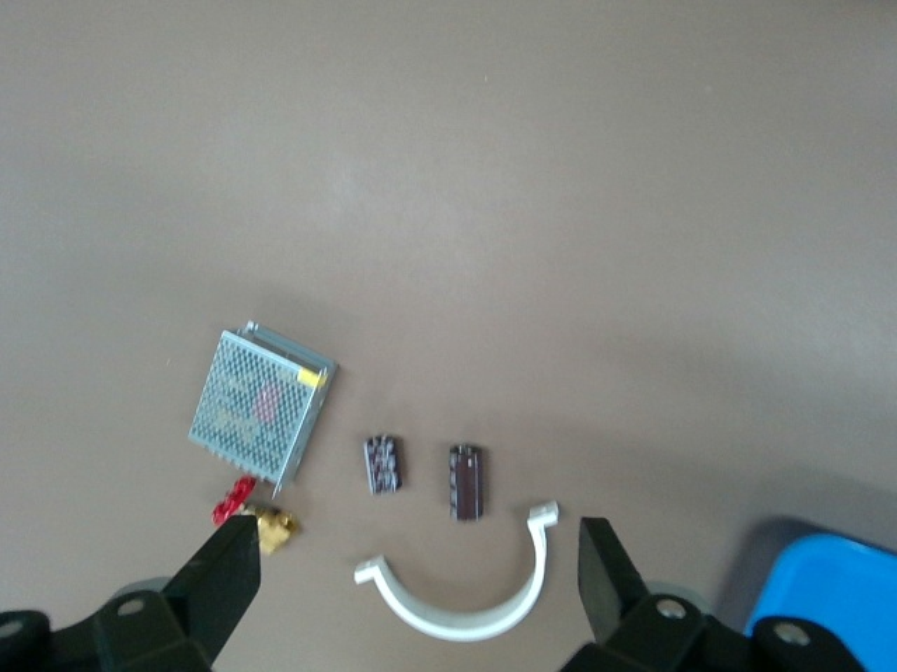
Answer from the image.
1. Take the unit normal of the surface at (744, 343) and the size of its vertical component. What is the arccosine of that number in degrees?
0°
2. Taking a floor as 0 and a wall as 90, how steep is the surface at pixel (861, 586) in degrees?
0°
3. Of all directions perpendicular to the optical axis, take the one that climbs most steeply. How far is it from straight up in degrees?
78°
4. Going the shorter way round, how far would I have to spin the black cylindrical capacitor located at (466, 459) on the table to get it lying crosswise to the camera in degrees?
89°
